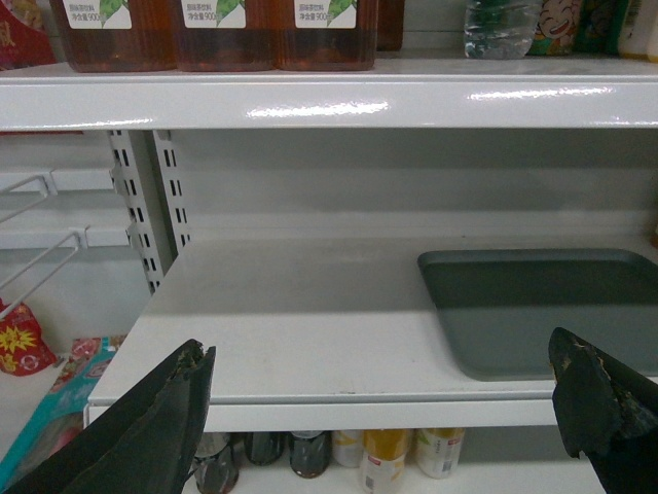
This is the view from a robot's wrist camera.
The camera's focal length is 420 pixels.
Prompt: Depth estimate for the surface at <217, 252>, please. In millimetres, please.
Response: 657 millimetres

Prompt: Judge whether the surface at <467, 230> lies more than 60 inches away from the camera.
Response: no

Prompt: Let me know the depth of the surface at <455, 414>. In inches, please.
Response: 15.9 inches

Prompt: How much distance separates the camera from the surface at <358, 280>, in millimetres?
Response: 587 millimetres

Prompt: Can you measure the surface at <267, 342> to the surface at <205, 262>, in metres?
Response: 0.215 metres

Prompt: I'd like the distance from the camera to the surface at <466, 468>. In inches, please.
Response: 24.8 inches

